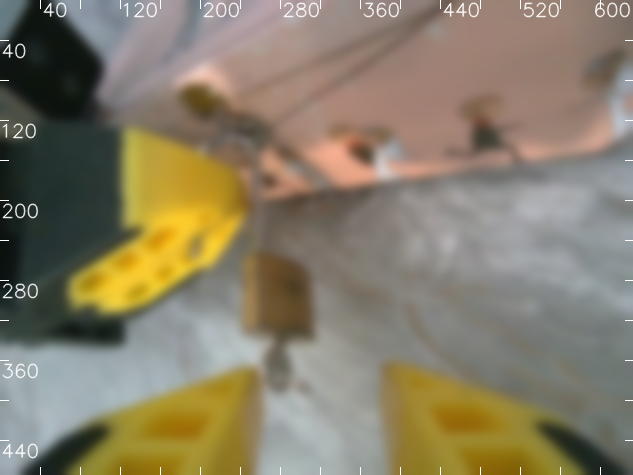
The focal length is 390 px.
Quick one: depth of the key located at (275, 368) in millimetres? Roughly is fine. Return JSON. {"result_mm": 116}
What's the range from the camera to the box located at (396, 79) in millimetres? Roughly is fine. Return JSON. {"result_mm": 113}
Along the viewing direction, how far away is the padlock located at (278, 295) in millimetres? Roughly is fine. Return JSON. {"result_mm": 120}
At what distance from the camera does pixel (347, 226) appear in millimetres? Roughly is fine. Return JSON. {"result_mm": 181}
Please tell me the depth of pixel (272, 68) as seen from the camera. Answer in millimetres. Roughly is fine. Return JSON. {"result_mm": 120}
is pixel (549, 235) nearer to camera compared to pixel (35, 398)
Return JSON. {"result": true}
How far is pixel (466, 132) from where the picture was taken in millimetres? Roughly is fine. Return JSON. {"result_mm": 127}
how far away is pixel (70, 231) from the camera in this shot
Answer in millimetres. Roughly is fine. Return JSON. {"result_mm": 107}
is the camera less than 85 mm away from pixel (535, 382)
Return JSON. {"result": false}
